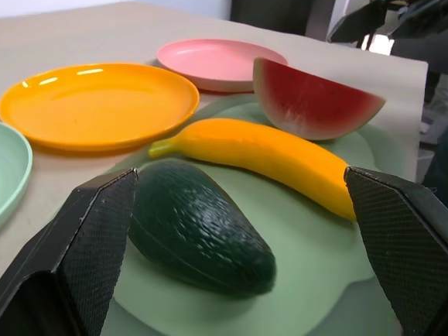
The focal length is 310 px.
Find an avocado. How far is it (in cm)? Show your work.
Pixel: (199, 231)
Opposite edges: (161, 270), (233, 202)
Size in pixels = √((233 − 161)² + (270 − 202)²) = 99 px
Physical size ≈ 5.2 cm
Distance from the camera = focal length × physical size ÷ size in pixels = 310 × 5.2 ÷ 99 = 16.3 cm
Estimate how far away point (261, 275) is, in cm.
15.1
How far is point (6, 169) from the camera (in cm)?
23.1
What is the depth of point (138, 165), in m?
0.254
